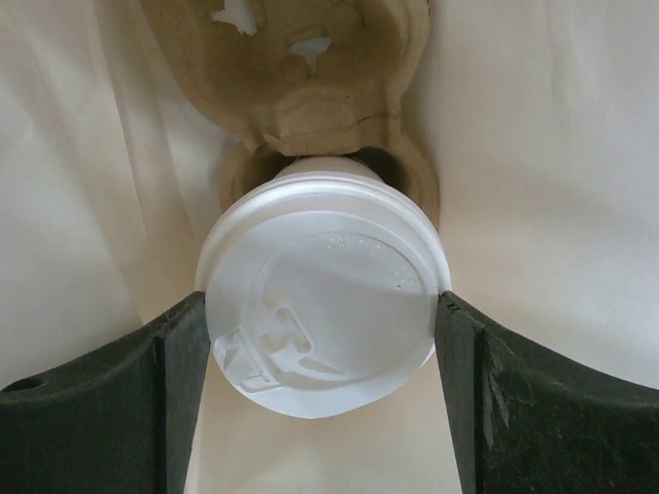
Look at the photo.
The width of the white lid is 8 centimetres.
